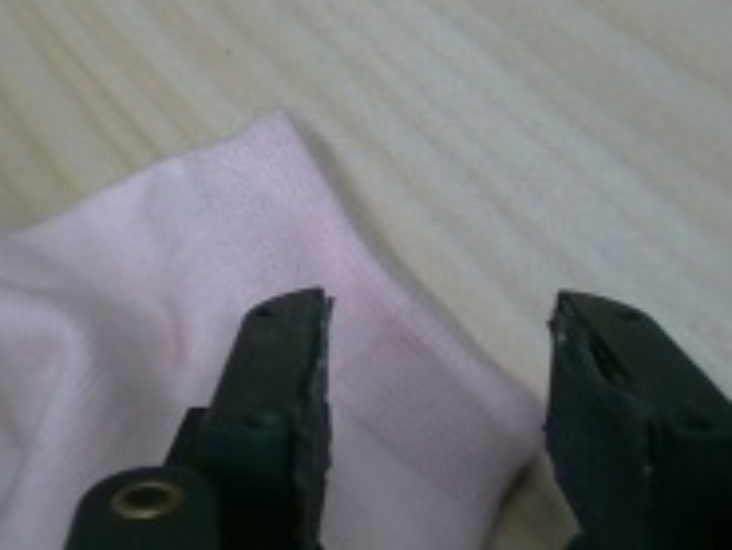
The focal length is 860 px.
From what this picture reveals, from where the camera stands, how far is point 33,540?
0.10 metres

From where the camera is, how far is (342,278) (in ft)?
0.44

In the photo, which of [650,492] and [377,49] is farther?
[377,49]

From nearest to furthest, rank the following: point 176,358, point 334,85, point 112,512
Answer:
1. point 112,512
2. point 176,358
3. point 334,85

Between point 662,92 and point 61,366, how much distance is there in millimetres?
100

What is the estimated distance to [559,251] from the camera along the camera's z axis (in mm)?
132

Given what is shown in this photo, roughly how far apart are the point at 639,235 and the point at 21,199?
0.10 meters

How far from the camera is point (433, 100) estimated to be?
0.14 m

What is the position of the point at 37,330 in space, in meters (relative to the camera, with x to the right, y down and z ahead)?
(-0.043, 0.007, 0.113)

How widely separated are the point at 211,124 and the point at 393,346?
51mm

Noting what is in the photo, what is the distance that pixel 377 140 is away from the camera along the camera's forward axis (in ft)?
0.47

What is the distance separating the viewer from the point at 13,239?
0.470 ft

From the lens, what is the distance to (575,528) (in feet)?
0.38

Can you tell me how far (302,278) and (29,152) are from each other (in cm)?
5.8

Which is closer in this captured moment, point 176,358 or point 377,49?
point 176,358

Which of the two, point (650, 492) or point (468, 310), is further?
point (468, 310)

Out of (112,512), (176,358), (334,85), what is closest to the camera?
(112,512)

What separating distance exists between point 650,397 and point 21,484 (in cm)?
7.3

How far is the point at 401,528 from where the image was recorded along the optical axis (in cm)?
11.9

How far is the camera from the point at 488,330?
12.9 cm

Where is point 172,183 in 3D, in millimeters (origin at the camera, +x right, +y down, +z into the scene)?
(-32, -15, 142)

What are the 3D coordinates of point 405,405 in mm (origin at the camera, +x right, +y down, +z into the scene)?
(6, 19, 126)

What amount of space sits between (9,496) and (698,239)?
10.2 centimetres
